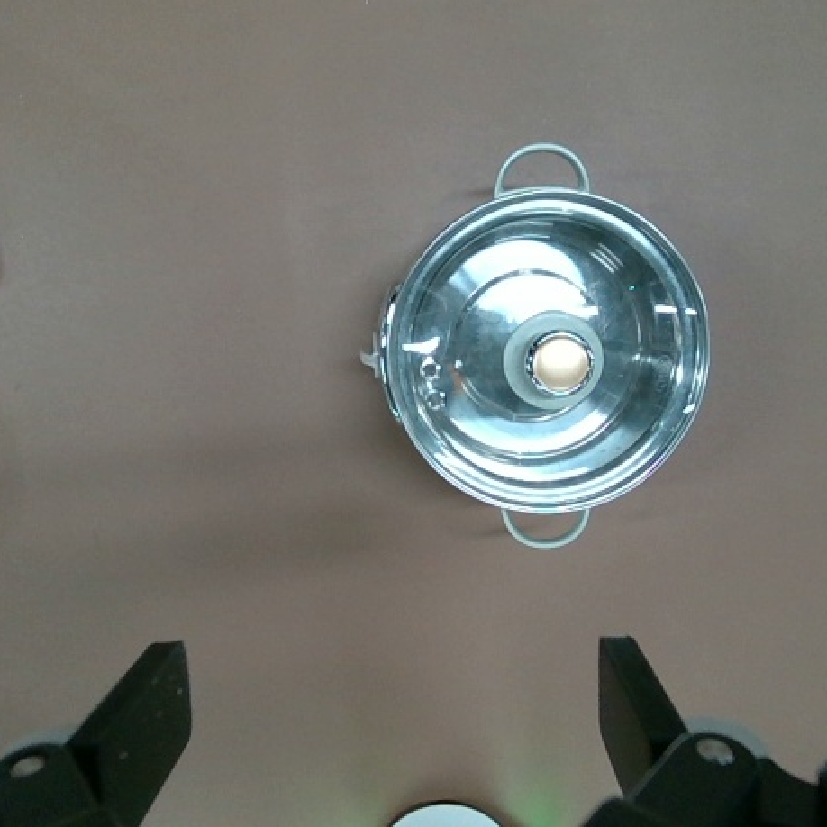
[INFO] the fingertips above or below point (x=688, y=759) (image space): above
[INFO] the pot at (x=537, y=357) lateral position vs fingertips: right 9 cm
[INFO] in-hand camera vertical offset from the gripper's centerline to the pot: up 5 cm
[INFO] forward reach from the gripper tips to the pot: 36 cm
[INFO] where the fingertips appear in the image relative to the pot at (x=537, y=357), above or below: below
